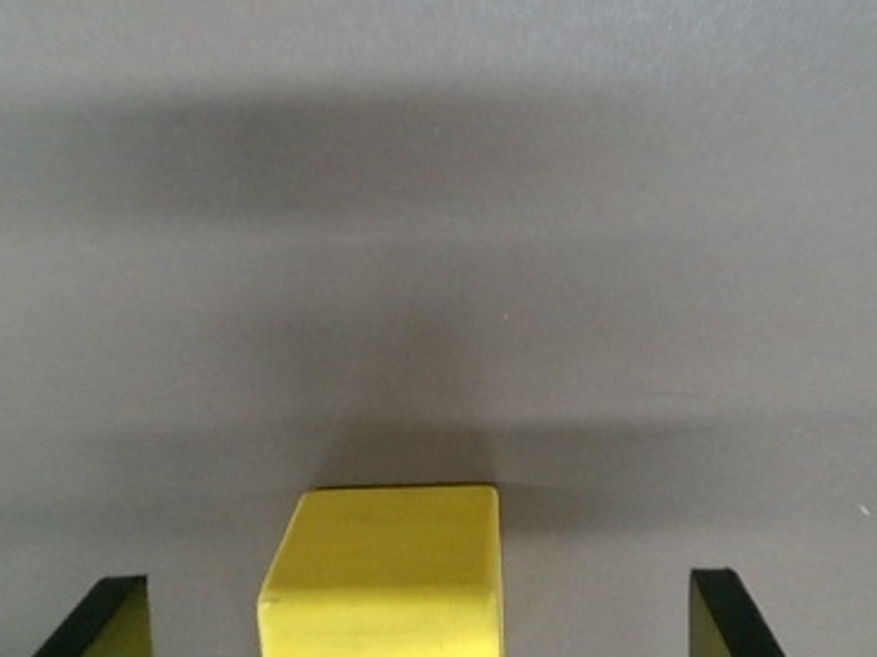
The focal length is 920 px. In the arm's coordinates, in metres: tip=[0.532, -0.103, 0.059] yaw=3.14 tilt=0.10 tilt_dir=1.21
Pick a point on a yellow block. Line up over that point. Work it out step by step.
Yellow block: at (384, 584)
Where the gripper would land: (444, 441)
Error right in the image ≈ -0.010 m
Error up in the image ≈ -0.013 m
Image right, in the arm's axes = (cos(yaw), sin(yaw)) = (cos(3.14), sin(3.14)) = (-1.000, 0.002)
Image up, in the arm's axes = (-sin(yaw), cos(yaw)) = (-0.002, -1.000)
Move = error right × image right + error up × image up = -0.010 × (-1.000, 0.002) + (-0.013) × (-0.002, -1.000) = (0.010, 0.013) m
Goal = tip + move = (0.532, -0.103) + (0.010, 0.013) = (0.542, -0.090) m
Length of the move = √(0.010² + 0.013²) = 0.016 m
Lined up to begin with (within 0.02 m)? 0.016 < 0.02, so yes
